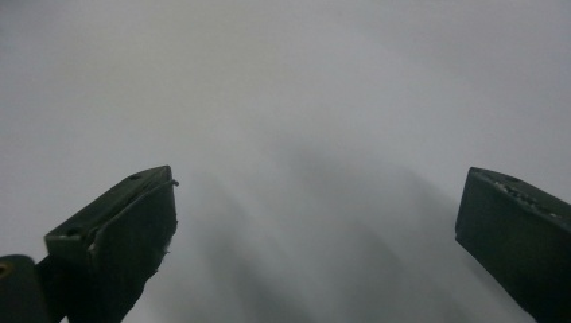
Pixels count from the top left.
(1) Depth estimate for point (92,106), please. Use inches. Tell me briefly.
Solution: Seen from the camera, point (92,106) lies at a depth of 7.0 in.
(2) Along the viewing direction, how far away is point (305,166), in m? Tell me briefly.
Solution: The z-distance from the camera to point (305,166) is 0.144 m.
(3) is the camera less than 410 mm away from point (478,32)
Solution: Yes.
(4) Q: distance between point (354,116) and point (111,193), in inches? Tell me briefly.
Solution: The straight-line distance between point (354,116) and point (111,193) is 4.8 in.
